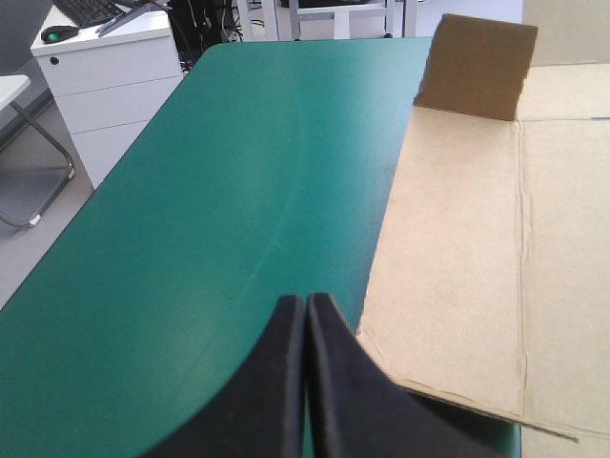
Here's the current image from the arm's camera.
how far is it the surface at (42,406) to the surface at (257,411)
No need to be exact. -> 283 millimetres
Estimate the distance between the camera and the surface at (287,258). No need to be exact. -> 370 millimetres
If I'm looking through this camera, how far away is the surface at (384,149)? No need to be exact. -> 477 millimetres
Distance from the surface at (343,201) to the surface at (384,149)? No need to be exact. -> 92 millimetres
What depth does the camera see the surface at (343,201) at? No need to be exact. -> 418 millimetres
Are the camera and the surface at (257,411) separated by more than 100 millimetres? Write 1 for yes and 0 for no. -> 0
